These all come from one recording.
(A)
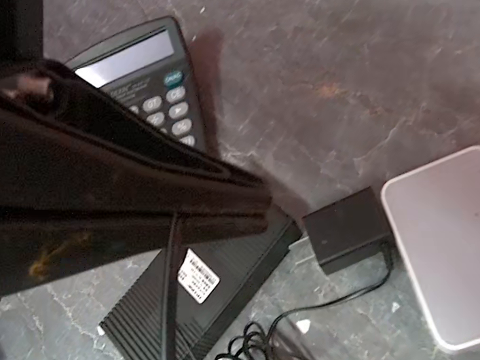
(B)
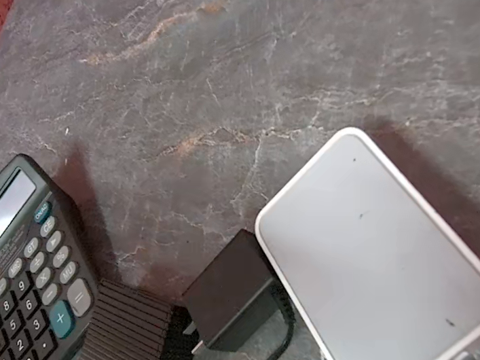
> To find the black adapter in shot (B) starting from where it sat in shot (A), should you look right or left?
left
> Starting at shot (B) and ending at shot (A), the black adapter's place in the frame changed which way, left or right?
right
